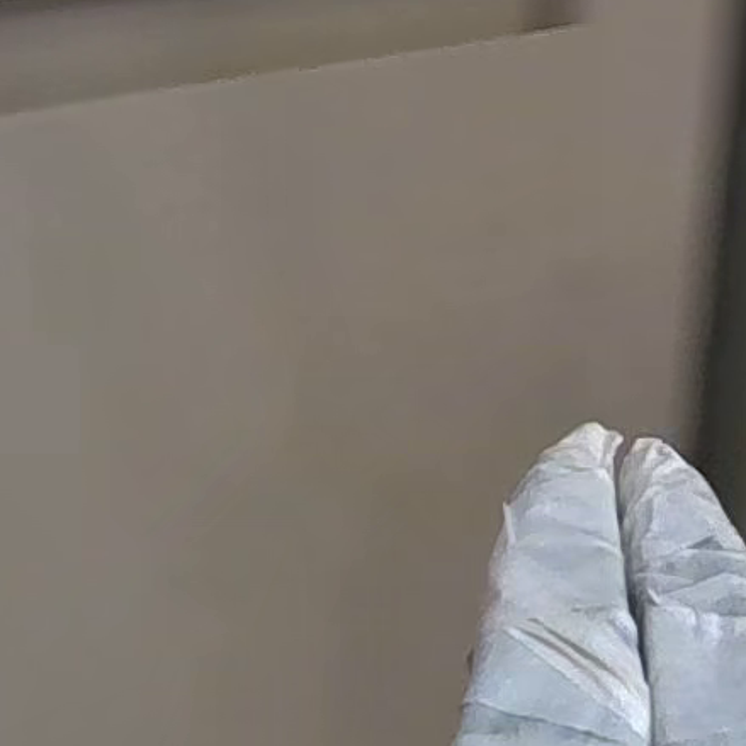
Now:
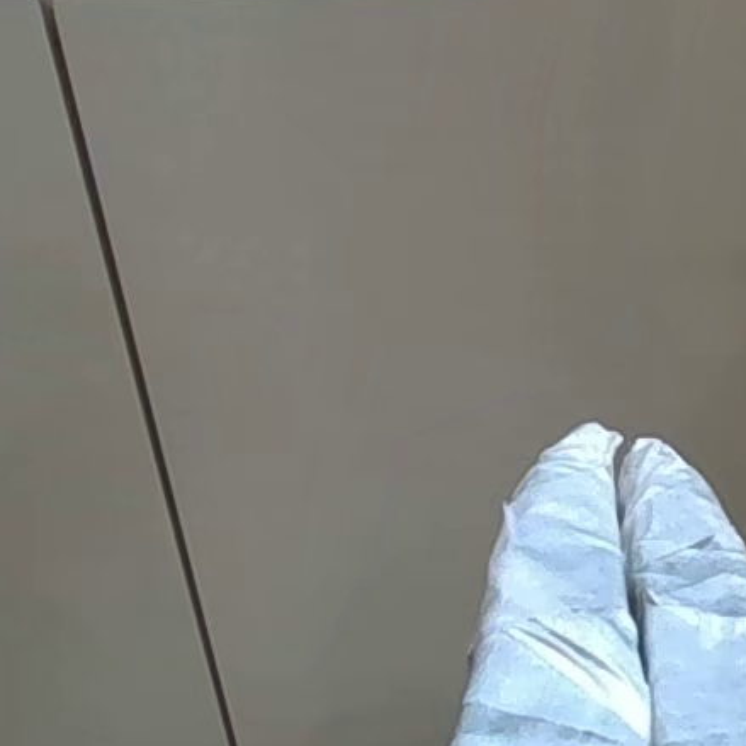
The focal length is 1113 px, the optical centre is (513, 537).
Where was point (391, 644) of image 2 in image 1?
[238, 690]
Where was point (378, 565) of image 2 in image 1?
[213, 611]
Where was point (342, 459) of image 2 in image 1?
[162, 506]
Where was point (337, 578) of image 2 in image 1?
[172, 627]
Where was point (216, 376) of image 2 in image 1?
[17, 428]
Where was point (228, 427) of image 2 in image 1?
[36, 479]
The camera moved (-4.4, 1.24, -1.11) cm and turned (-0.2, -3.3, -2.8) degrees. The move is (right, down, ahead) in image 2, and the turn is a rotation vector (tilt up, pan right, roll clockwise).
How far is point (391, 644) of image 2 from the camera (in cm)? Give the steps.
Same point in image 1: (238, 690)
Lens distortion: small
Corrected for the turn = (238, 690) rotated by (0.2, 3.3, 2.8) degrees = (298, 672)
Shift in x = 298 − 391 = -93 px
Pixels from centre = 298 − 513 = -215 px
Depth = (focal length × move right − pixels from centre × move ahead) ÷ shift = (1113 × (-4.4) − (-215) × (-1.11)) ÷ (-93) = (-4897.2 − 238.65) ÷ (-93) = -5135.85 ÷ (-93) = 55.2 cm
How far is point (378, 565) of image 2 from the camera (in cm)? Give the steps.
Same point in image 1: (213, 611)
Lens distortion: small
Corrected for the turn = (213, 611) rotated by (0.2, 3.3, 2.8) degrees = (278, 593)
Shift in x = 278 − 378 = -100 px
Pixels from centre = 278 − 513 = -235 px
Depth = (focal length × move right − pixels from centre × move ahead) ÷ shift = (1113 × (-4.4) − (-235) × (-1.11)) ÷ (-100) = (-4897.2 − 260.85) ÷ (-100) = -5158.05 ÷ (-100) = 51.6 cm
